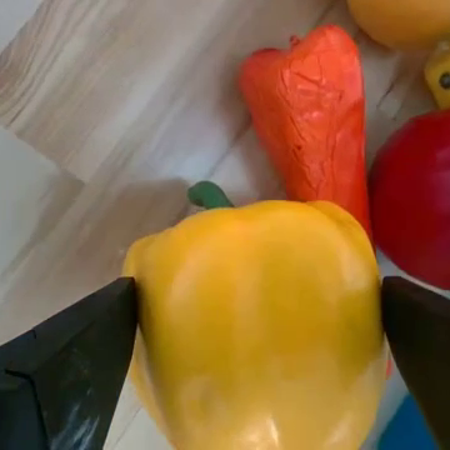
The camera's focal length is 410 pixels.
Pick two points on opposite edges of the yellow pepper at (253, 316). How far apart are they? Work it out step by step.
Real span ≈ 5.9 cm
Opposite edges: (139, 316), (379, 316)
Span in the image = 379 - 139 = 240 px
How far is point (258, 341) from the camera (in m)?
0.091
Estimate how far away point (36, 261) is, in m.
0.136
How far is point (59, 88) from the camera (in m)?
0.128
